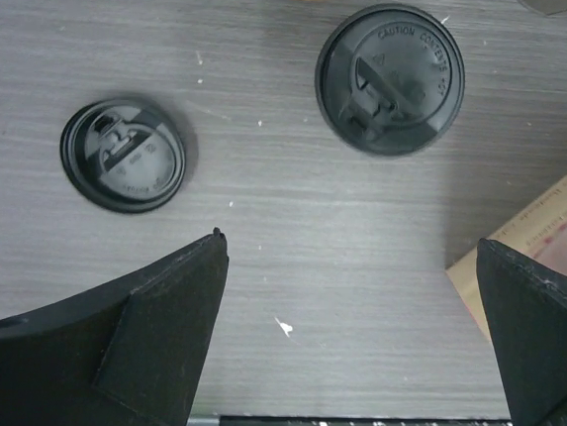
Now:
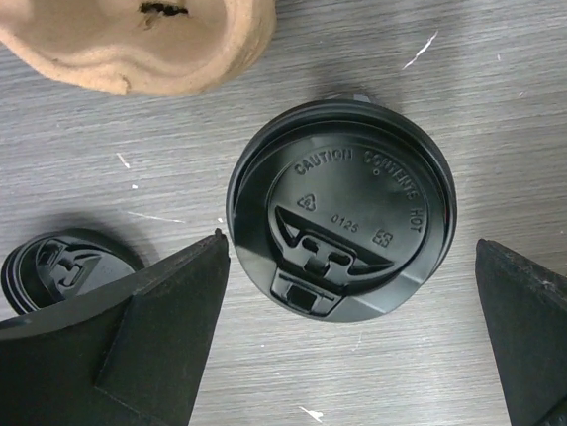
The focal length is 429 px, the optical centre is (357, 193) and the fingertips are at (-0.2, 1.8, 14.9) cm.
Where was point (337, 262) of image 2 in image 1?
[384, 108]
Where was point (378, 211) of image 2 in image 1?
[421, 73]
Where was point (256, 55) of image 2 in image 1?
out of view
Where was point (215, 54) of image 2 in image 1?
out of view
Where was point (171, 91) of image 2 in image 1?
out of view
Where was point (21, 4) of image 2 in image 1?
out of view
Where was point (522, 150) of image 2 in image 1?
[490, 112]
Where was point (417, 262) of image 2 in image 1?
[434, 119]
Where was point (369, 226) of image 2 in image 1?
[413, 82]
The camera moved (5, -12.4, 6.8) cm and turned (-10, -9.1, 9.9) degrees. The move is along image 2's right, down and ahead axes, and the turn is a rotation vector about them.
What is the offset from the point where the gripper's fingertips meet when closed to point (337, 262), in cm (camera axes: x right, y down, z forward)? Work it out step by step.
In image 1: (384, 108)
Lens distortion: small
With the camera's turn undone = (384, 108) rotated by (10, 9.1, -9.9) degrees = (434, 14)
Parallax in y = 14 - 262 = -248 px
Pixels from centre = 14 - 193 = -179 px
Depth = (focal length * move down - pixels from centre * move ahead) / parallax = (429 * (-12.4) - (-179) * 6.8) / (-248) = (-5319.6 - (-1217.2)) / (-248) = -4102.4 / (-248) = 16.5 cm
Right of the camera = (x - centre x) * depth / focal length = (337 - 357) * 16.5 / 429 = -0.8 cm
Down from the camera = (y - centre y) * depth / focal length = (262 - 193) * 16.5 / 429 = 2.7 cm
From the fingertips = (right, down, depth) - fingertips = (-0.8, 2.7, 16.5) - (-0.2, 1.8, 14.9) = (-0.6, 0.9, 1.6) cm
Between the fingers? maybe
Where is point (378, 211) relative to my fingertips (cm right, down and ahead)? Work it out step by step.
In image 1: (421, 73)
Lens distortion: small
With the camera's turn undone = (421, 73) rotated by (10, 9.1, -9.9) degrees = (469, -35)
Parallax in y = -35 - 211 = -246 px
Pixels from centre = -35 - 193 = -228 px
Depth = (focal length * move down - pixels from centre * move ahead) / parallax = (429 * (-12.4) - (-228) * 6.8) / (-246) = (-5319.6 - (-1550.4)) / (-246) = -3769.2 / (-246) = 15.3 cm
Right of the camera = (x - centre x) * depth / focal length = (378 - 357) * 15.3 / 429 = 0.7 cm
Down from the camera = (y - centre y) * depth / focal length = (211 - 193) * 15.3 / 429 = 0.6 cm
From the fingertips = (right, down, depth) - fingertips = (0.7, 0.6, 15.3) - (-0.2, 1.8, 14.9) = (0.9, -1.2, 0.4) cm
Between the fingers? maybe
